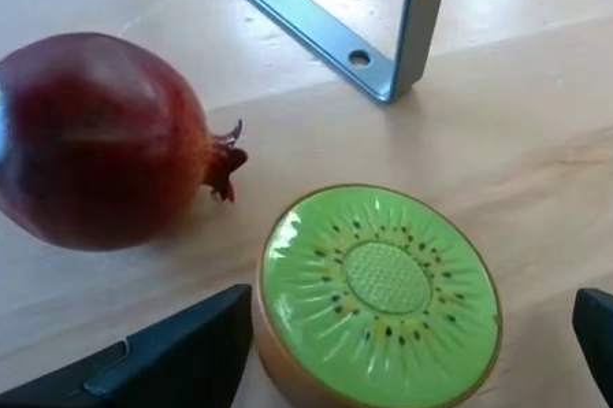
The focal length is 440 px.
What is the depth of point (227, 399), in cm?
9.2
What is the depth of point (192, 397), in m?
0.077
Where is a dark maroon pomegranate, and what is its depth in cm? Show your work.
Location: (86, 138)
Edge pixels: (8, 217), (182, 75)
Size in the image = √((182 − 8)² + (217 − 75)²) = 225 px
Physical size ≈ 4.6 cm
Depth = focal length × physical size / size in the image = 440 × 4.6 / 225 = 9.0 cm
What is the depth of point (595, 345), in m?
0.094
